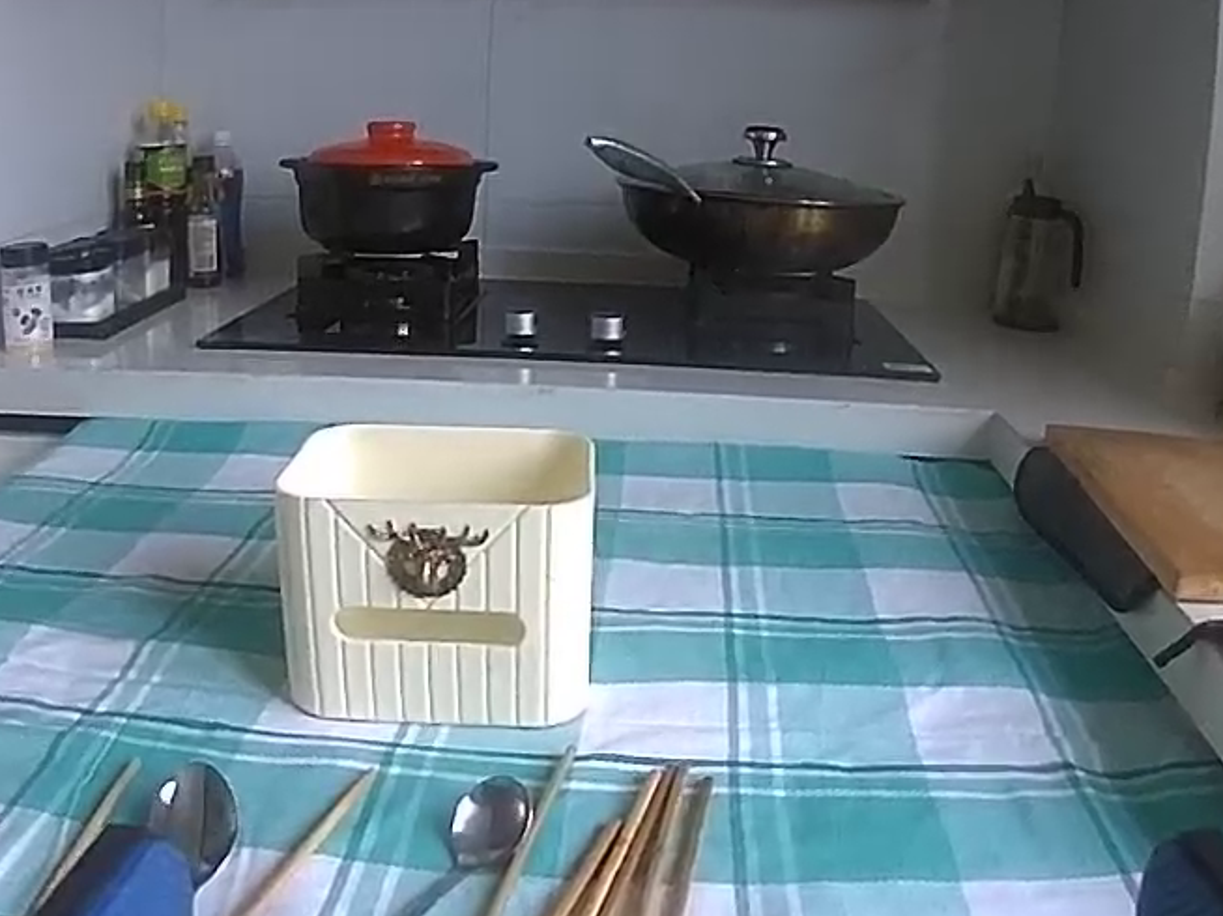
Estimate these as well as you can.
The estimated width of the cream utensil holder at (434, 559) is 6.2 in.
The red-lidded pot at (393, 189) appears at a camera distance of 47.1 in.
